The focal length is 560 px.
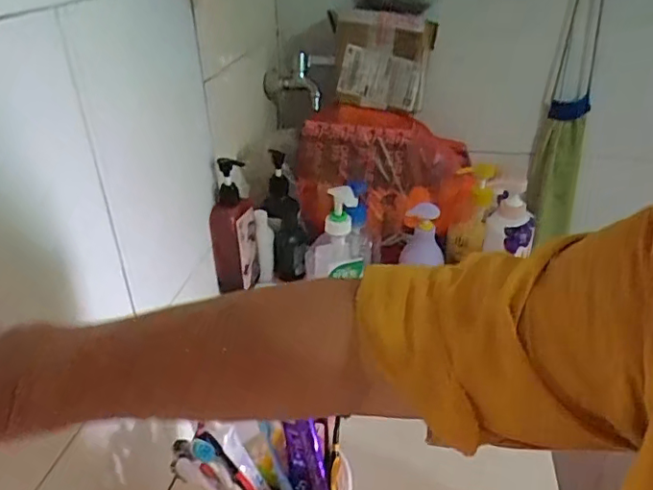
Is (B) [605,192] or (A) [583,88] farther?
(B) [605,192]

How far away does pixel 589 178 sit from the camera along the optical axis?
89.3 cm

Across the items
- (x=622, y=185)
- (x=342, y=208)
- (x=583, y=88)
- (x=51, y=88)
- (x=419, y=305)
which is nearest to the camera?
(x=419, y=305)

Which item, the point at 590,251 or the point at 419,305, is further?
the point at 419,305

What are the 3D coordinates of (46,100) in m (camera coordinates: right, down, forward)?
(-0.220, -0.114, 0.440)

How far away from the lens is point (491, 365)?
0.273 metres

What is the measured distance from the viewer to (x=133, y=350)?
11.96 inches

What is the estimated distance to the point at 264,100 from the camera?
889mm

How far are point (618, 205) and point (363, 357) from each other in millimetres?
812

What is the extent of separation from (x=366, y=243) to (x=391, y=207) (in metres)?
0.103

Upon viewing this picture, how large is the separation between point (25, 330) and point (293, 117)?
2.227ft

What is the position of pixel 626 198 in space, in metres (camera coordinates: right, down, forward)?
(0.513, -0.080, 0.956)

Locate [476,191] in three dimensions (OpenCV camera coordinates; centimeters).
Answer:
(23.6, -8.4, 87.8)

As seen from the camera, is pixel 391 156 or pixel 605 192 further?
pixel 605 192

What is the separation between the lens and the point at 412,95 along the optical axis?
838 mm

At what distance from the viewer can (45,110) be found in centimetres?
44.3

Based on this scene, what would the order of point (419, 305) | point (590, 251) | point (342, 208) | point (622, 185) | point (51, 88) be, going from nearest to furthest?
point (590, 251) → point (419, 305) → point (51, 88) → point (342, 208) → point (622, 185)

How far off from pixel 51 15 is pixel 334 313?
300 millimetres

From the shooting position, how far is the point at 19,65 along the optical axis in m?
0.422

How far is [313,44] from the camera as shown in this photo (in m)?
0.899

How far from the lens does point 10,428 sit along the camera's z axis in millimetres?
275

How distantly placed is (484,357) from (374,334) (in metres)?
0.071

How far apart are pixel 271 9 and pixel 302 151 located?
0.213 metres
